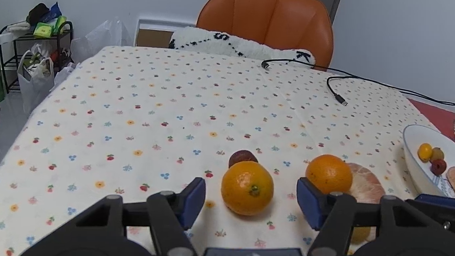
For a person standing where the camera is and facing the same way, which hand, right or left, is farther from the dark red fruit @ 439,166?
left
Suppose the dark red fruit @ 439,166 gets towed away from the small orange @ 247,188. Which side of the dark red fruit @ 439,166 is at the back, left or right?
left
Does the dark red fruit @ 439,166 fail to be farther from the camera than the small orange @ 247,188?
no
